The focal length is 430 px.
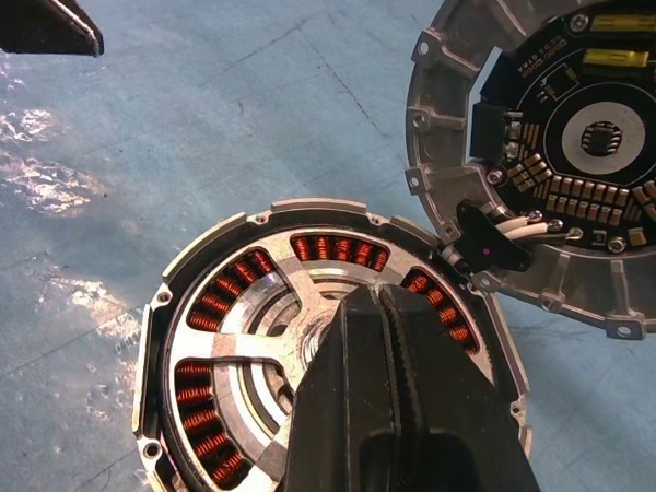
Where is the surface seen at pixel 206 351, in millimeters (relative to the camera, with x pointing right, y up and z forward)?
(-30, -26, 106)

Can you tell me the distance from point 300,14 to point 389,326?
22.9 centimetres

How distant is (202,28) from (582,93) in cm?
19.8

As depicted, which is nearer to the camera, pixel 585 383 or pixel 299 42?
pixel 585 383

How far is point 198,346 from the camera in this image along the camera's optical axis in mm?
106

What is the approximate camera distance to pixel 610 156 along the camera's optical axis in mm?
95

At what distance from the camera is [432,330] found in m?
0.08

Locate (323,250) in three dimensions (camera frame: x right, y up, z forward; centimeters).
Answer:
(-0.1, -0.2, 12.9)

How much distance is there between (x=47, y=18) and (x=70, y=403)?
0.10 metres

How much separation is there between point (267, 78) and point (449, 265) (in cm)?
14.4

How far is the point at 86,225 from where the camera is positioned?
5.98 inches

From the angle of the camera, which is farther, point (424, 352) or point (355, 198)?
point (355, 198)

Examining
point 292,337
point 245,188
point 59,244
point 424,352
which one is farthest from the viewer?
point 245,188

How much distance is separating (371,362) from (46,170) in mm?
154

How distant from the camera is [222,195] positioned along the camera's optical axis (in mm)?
170

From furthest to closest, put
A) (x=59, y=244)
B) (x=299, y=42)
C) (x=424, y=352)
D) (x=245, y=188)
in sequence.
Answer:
(x=299, y=42) > (x=245, y=188) > (x=59, y=244) > (x=424, y=352)

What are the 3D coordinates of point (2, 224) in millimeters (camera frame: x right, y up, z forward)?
(-112, 7, 146)

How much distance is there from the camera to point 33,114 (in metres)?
0.17

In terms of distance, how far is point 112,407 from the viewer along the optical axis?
0.12 metres

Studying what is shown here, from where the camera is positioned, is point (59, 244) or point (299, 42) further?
point (299, 42)

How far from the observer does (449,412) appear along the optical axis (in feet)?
0.20

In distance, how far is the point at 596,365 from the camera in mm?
160

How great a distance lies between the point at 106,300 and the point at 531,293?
12.8cm
